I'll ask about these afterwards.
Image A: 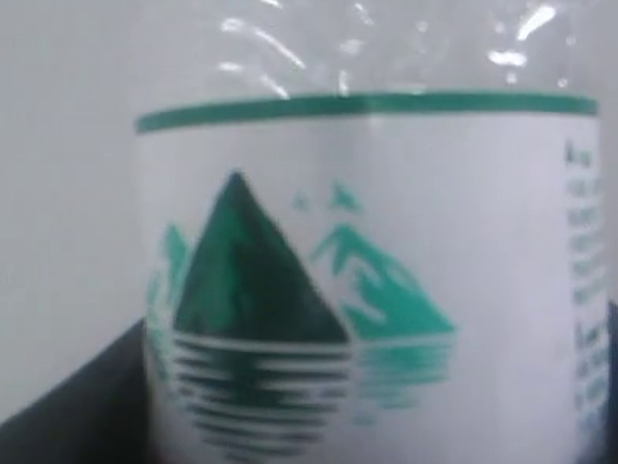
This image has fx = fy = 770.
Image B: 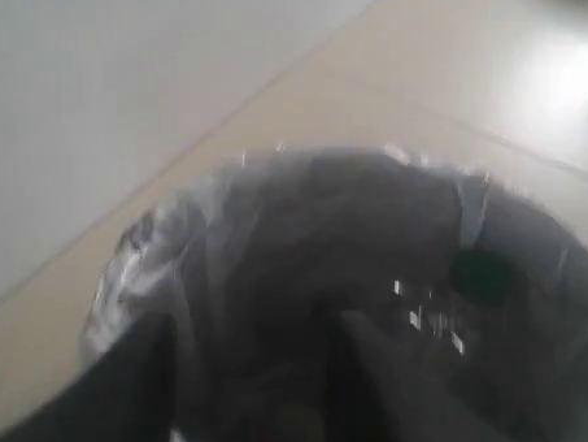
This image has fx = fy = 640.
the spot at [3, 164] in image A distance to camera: 42.4 centimeters
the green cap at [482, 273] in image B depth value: 38.1 centimeters
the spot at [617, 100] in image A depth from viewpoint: 44.5 centimeters
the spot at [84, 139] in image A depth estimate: 41.9 centimeters
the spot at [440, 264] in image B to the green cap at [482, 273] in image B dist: 2.5 centimeters
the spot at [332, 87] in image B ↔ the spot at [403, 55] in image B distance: 13.3 centimeters
